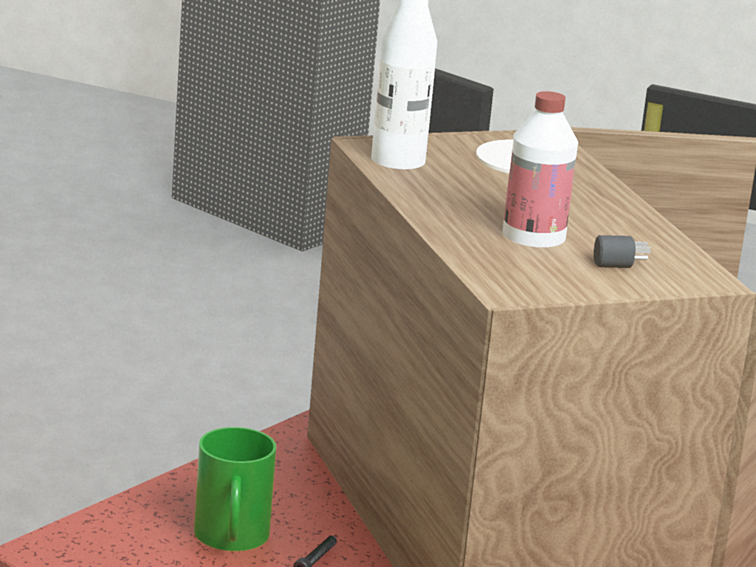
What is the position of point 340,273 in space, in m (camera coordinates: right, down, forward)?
(-0.042, -0.011, 2.502)

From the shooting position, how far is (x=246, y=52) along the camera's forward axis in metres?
5.323

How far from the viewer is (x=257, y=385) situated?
4682 millimetres

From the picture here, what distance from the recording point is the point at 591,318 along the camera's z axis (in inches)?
84.11

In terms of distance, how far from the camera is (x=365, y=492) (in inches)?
97.06

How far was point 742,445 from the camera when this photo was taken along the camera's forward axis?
88.73 inches

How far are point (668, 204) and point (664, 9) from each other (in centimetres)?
313.7

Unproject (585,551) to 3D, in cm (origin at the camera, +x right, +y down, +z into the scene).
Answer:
(20.9, 27.1, 224.8)

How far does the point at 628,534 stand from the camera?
2.258 m

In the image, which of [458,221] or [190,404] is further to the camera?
[190,404]

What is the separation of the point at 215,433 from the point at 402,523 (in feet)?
0.756

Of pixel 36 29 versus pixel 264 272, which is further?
pixel 36 29

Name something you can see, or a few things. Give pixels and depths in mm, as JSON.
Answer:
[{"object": "plug", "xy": [618, 251], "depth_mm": 2204}, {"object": "bottle", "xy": [541, 176], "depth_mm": 2226}]

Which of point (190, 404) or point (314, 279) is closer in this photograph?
point (190, 404)

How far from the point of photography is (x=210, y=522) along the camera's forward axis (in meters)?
2.387

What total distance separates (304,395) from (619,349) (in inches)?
99.62

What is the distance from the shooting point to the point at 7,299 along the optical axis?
195.85 inches

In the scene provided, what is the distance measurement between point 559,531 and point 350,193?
468 mm
